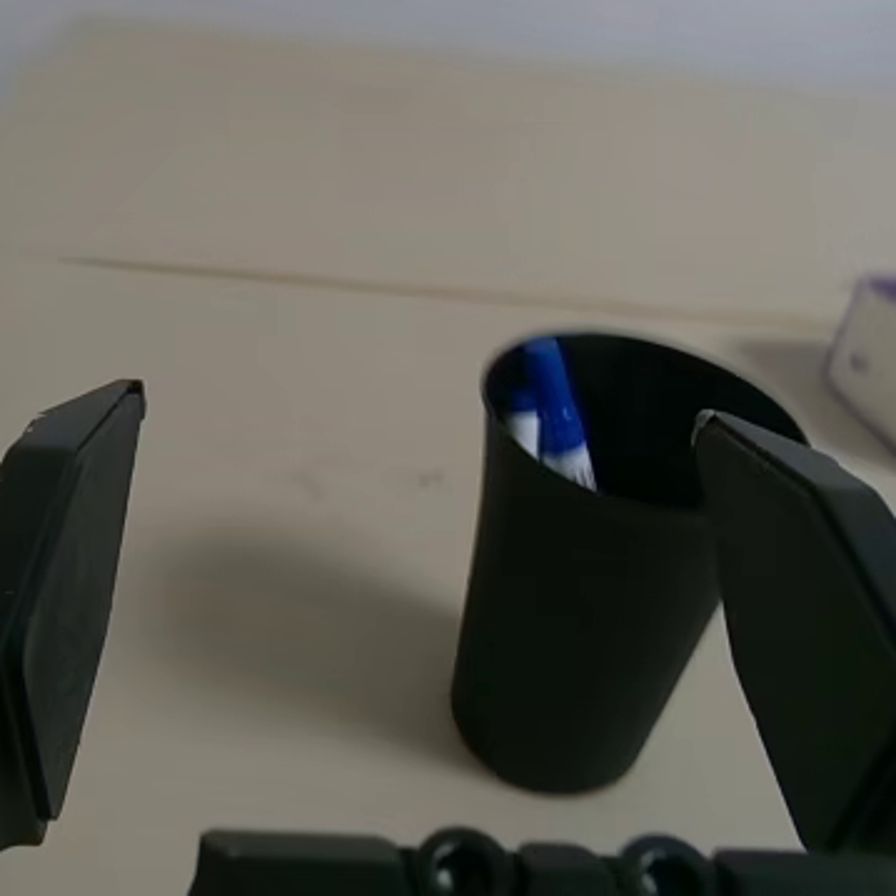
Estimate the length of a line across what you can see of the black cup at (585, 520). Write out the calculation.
Real size ≈ 13.5 cm
Edges: (468, 748), (673, 351)
Apparent size = sqrt((673 - 468)^2 + (748 - 351)^2) = 447 px
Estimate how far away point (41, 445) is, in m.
0.103
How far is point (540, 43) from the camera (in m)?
1.105
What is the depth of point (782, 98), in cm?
102.7
